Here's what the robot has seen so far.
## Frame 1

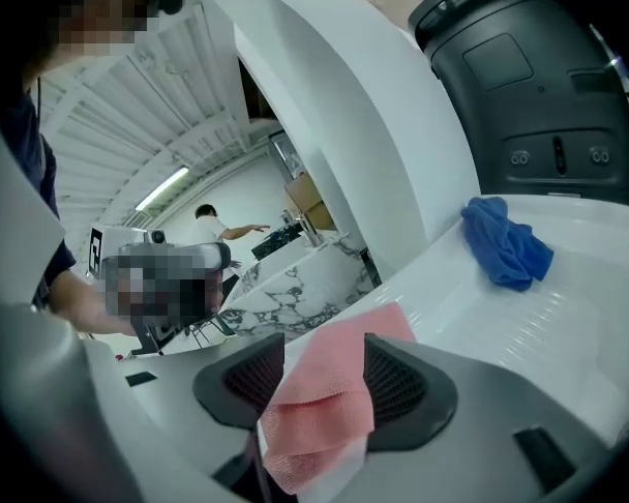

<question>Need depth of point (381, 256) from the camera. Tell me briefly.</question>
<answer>36.6 centimeters.</answer>
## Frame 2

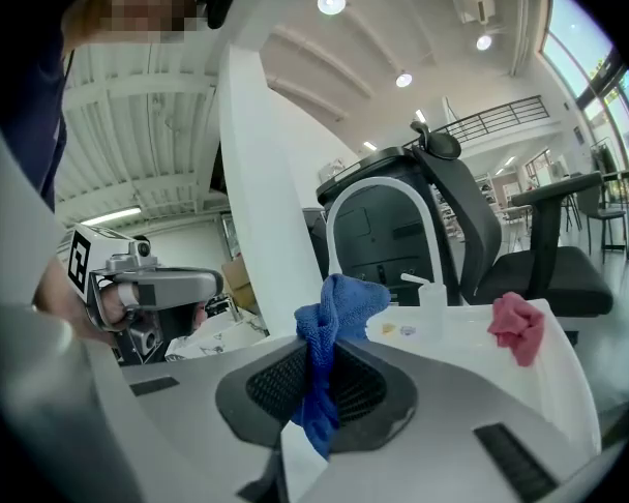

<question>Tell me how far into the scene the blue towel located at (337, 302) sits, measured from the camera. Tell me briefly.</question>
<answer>11.2 centimeters, roughly.</answer>
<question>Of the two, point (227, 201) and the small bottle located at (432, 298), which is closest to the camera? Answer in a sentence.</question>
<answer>The small bottle located at (432, 298) is closer to the camera.</answer>
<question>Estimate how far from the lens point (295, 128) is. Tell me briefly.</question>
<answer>About 204.7 centimeters.</answer>
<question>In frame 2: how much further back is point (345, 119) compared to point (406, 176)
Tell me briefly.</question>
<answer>Just about 439.9 centimeters.</answer>
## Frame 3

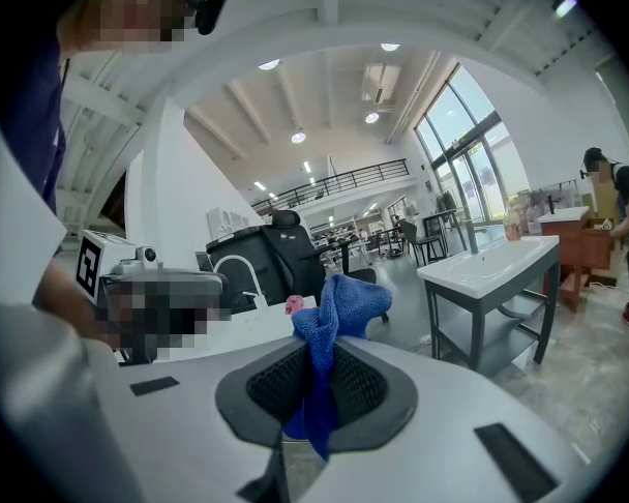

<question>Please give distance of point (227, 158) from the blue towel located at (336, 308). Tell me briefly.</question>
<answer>They're about 703.5 centimeters apart.</answer>
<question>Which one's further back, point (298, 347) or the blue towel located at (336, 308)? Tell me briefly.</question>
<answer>The blue towel located at (336, 308) is deeper.</answer>
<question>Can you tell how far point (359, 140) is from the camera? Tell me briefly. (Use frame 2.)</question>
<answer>Looks like 503.1 centimeters.</answer>
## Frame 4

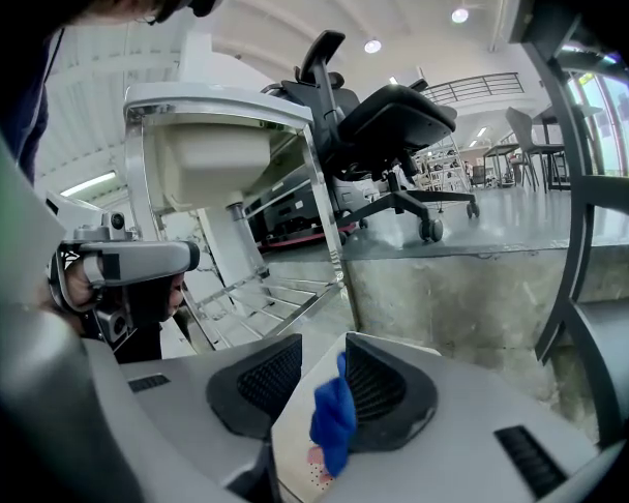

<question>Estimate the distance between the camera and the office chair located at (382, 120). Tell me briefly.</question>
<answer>It's about 35.9 centimeters away.</answer>
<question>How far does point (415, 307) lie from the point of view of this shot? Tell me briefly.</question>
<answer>The camera is 38.0 centimeters from point (415, 307).</answer>
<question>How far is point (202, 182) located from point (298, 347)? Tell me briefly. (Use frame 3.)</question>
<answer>Just about 315.6 centimeters.</answer>
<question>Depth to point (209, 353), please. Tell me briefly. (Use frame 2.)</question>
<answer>The depth is 52.2 centimeters.</answer>
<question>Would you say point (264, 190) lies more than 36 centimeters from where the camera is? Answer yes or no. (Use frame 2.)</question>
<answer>yes</answer>
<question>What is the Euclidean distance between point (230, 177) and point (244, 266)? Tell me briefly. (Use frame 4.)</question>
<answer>roughly 71.1 centimeters</answer>
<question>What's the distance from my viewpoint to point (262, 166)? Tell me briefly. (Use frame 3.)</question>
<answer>It's about 595.8 centimeters away.</answer>
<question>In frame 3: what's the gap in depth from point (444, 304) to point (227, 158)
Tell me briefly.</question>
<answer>My estimate is 412.3 centimeters.</answer>
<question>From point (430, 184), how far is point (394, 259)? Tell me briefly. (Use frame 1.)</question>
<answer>It's about 18.1 centimeters.</answer>
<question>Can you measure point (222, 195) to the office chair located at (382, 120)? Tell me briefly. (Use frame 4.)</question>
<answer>It's about 52.3 centimeters.</answer>
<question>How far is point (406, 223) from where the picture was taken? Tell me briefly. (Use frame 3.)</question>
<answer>201.7 centimeters.</answer>
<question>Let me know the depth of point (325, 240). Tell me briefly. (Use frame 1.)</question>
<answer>Roughly 58.2 centimeters.</answer>
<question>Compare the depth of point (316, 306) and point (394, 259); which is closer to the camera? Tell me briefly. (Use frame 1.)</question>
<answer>Point (394, 259), I think.</answer>
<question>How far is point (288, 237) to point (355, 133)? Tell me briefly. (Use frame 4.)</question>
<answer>64.4 centimeters</answer>
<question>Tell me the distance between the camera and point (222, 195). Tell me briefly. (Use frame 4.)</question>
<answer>Somewhere near 43.5 centimeters.</answer>
